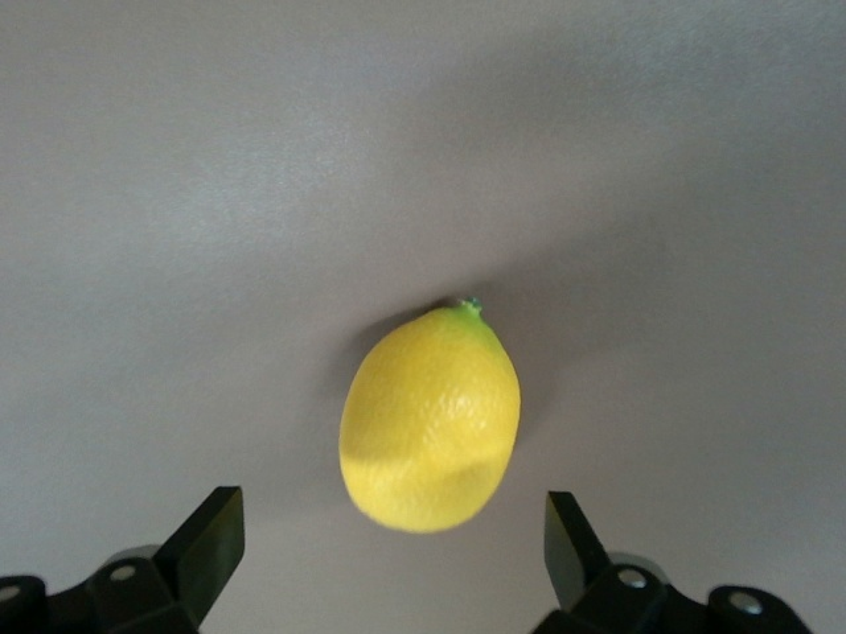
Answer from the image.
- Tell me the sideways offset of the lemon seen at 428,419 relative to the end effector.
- Right 1.1 centimeters.
